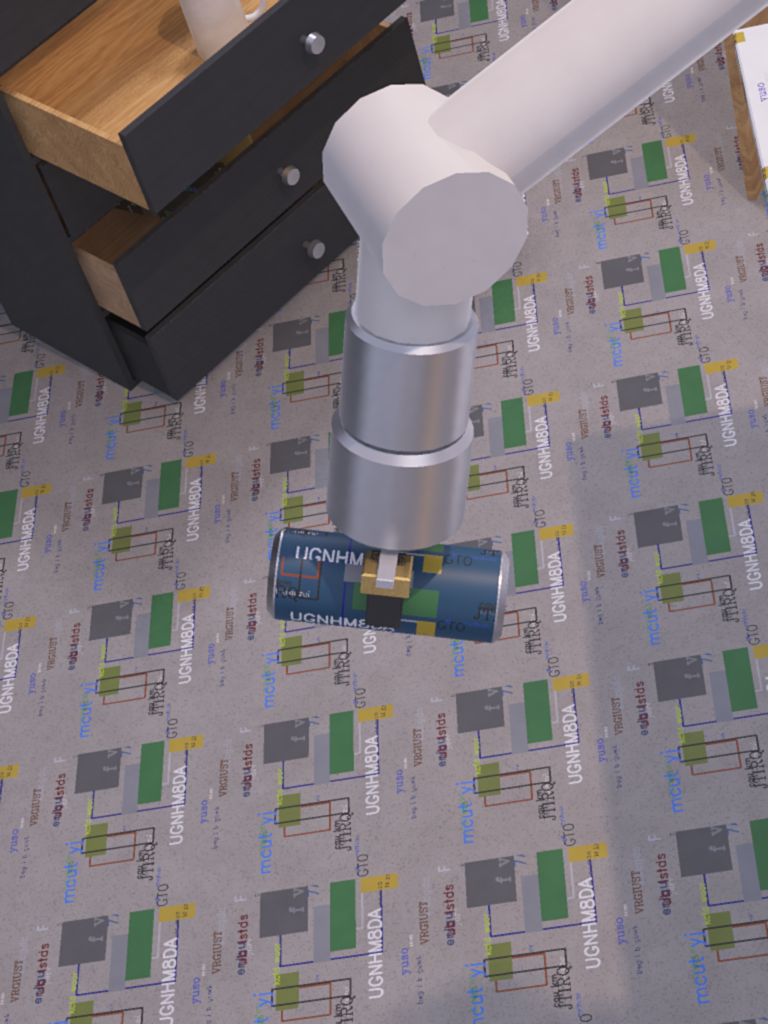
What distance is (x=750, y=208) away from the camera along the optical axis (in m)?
3.06

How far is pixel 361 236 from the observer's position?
1.06m

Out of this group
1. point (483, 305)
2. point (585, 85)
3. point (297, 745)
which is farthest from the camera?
point (483, 305)

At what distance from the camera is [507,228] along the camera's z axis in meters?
1.06

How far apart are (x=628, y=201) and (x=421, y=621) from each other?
2.02 m

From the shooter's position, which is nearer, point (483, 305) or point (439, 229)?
point (439, 229)

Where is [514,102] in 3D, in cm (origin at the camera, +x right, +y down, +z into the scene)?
(6.3, -19.8, 103.6)

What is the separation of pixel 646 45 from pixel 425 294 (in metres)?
0.16

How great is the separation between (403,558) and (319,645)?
1.55 m

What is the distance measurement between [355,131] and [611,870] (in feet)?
4.84

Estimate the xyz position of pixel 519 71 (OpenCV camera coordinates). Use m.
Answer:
(0.066, -0.213, 1.037)

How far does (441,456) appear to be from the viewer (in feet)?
3.72

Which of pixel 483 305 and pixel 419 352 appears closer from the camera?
pixel 419 352

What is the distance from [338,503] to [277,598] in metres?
0.07

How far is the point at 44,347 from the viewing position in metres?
3.23

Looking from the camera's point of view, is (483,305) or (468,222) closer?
(468,222)

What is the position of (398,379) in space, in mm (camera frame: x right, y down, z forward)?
(7, -68, 1102)

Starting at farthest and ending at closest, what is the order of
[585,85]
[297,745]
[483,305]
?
[483,305] → [297,745] → [585,85]

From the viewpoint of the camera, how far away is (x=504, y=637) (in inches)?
104.34

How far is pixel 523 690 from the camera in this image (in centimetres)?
259.0

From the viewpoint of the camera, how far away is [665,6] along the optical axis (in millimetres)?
1019

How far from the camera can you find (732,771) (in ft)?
8.02

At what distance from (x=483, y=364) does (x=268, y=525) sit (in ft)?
1.26
